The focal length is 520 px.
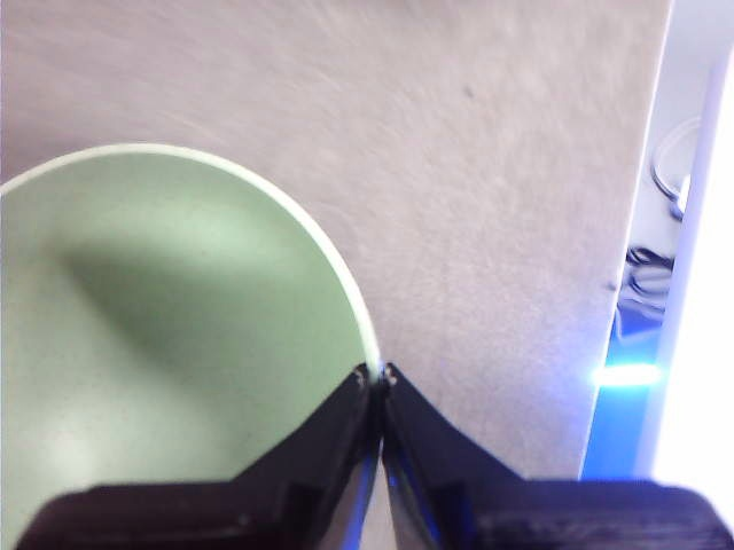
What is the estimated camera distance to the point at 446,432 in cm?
9.5

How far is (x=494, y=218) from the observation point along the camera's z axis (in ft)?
1.17

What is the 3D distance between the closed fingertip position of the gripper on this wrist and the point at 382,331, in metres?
0.21

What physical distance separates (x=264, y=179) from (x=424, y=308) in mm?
140

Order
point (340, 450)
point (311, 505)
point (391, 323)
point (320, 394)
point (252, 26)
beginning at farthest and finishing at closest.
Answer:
point (252, 26), point (391, 323), point (320, 394), point (340, 450), point (311, 505)

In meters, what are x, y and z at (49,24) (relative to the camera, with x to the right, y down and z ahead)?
(-0.230, -0.177, 0.367)

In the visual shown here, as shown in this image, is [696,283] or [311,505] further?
[696,283]

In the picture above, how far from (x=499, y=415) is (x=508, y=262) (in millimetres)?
101

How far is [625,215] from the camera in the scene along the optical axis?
1.174ft

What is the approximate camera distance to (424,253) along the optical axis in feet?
1.15

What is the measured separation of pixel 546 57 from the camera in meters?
0.37

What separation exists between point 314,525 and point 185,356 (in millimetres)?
121

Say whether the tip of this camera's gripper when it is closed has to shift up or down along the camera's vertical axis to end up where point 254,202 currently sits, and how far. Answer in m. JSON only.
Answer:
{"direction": "up", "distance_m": 0.049}

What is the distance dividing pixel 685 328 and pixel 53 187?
1.184 ft

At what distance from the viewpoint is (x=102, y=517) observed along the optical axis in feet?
0.17

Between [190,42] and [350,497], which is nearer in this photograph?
[350,497]

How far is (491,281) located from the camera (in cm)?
35.0

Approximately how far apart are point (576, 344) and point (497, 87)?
18.6 centimetres

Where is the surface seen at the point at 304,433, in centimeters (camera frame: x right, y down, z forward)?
(-1.3, 2.9, 9.4)

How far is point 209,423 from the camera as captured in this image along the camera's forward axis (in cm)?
17.5

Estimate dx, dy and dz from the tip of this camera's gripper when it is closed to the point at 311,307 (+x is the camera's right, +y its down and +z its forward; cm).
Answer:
(-2.0, -1.7, 2.7)

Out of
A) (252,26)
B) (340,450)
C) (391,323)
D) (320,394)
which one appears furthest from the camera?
(252,26)

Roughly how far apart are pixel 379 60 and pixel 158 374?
0.28 metres

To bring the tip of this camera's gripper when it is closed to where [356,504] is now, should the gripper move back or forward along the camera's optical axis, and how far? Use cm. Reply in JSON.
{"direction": "back", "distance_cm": 2.7}

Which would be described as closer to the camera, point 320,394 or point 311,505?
point 311,505

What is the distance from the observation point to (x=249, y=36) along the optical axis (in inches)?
14.50

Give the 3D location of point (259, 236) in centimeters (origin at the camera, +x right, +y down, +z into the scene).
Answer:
(-3.6, -1.2, 16.0)
